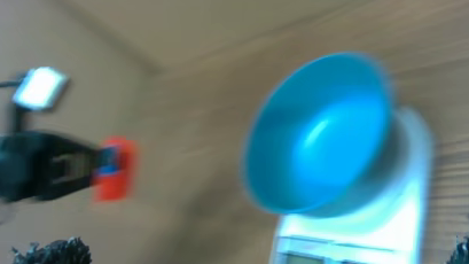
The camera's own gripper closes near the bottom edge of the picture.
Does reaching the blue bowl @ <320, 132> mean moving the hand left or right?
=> right
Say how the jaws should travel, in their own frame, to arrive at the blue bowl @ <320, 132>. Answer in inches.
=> 2.2 in right, then 4.5 in down, then 12.3 in forward
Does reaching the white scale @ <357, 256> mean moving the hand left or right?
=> right
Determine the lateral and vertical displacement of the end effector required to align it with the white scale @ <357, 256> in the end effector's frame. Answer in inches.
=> 3.1 in right, then 7.1 in down
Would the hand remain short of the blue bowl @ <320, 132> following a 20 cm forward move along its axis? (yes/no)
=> yes
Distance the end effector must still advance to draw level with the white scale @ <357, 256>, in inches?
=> 7.5 in
